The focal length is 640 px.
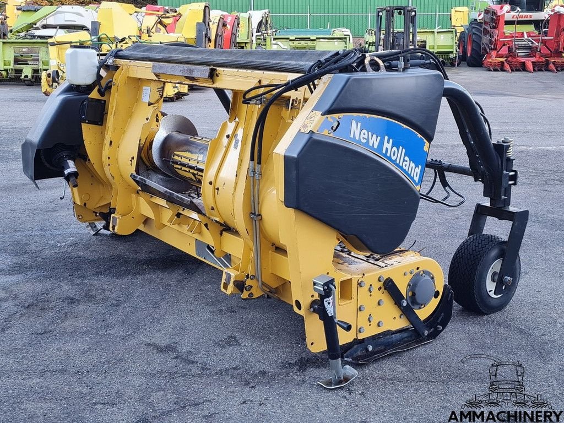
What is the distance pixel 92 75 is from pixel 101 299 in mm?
1553

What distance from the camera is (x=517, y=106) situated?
487 inches

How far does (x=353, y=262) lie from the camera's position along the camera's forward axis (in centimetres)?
318

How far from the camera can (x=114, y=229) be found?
14.7 ft

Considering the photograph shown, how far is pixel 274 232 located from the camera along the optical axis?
3.15 metres

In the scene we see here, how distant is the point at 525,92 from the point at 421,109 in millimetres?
12980

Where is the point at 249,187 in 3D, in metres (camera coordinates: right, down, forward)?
(-0.16, -0.12, 3.21)

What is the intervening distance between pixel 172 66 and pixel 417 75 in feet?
5.09

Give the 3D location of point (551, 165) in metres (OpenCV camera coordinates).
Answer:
(3.19, -0.55, 7.62)

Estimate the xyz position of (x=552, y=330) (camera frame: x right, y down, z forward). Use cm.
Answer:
(151, 67, 359)

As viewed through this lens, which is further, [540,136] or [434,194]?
[540,136]

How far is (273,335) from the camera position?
3.50 m

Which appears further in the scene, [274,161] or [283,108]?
[283,108]

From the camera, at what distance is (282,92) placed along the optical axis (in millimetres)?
2848

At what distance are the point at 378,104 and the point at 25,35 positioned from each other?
16.8m

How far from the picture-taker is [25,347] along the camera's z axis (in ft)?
11.3

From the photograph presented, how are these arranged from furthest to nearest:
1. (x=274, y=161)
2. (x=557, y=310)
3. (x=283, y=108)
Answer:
(x=557, y=310) → (x=283, y=108) → (x=274, y=161)

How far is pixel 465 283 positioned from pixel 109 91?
269 cm

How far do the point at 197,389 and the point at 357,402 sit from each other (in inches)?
29.3

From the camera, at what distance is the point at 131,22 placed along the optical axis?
14867 mm

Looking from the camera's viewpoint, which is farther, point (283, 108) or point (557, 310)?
point (557, 310)

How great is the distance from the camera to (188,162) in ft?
13.5

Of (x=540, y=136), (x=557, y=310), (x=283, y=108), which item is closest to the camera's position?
(x=283, y=108)
